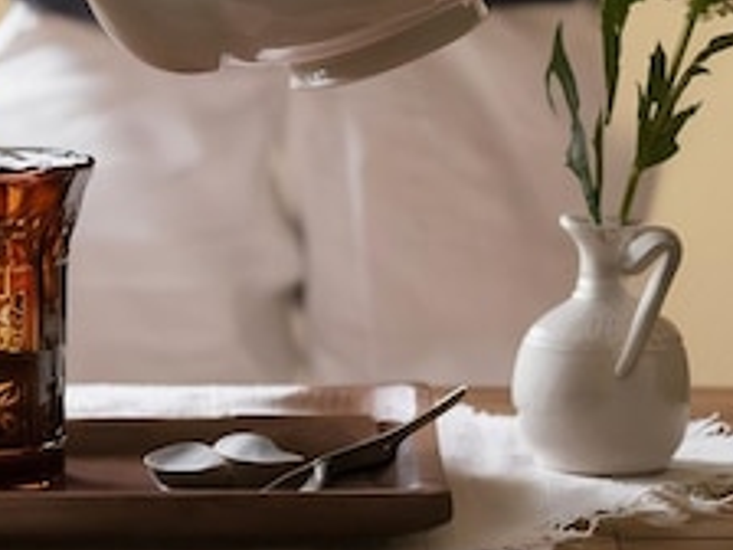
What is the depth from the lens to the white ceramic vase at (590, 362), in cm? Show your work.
Edge pixels: (587, 219), (588, 477)
Actual span across the line of sight ≈ 12.1 cm
Apparent span = √((588 - 587)² + (477 - 219)²) = 258 px
Focal length ≈ 2610 px
Distance from the camera = focal length × actual span / apparent span = 2610 × 12.1 / 258 = 122.4 cm
